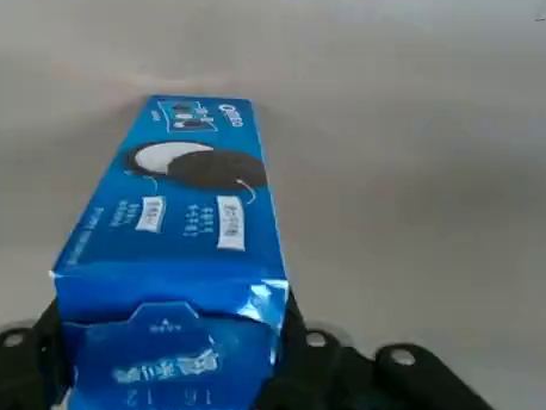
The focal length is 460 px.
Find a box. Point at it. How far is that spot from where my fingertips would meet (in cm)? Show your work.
Where the fingertips would meet: pixel (181, 293), depth: about 15.6 cm
Box: pixel (171, 280), depth: about 10.6 cm
Forward = object depth - fingertip depth = 10.6 - 15.6 = -5.0 cm
Right of the fingertips: about 0.0 cm
Down from the fingertips: about -1.9 cm
Distance = sqrt(forward^2 + right^2 + down^2) = sqrt((-5.0)^2 + 0.0^2 + (-1.9)^2) = 5.3 cm
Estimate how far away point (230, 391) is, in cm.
11.3
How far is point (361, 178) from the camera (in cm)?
30.9
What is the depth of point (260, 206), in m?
0.138
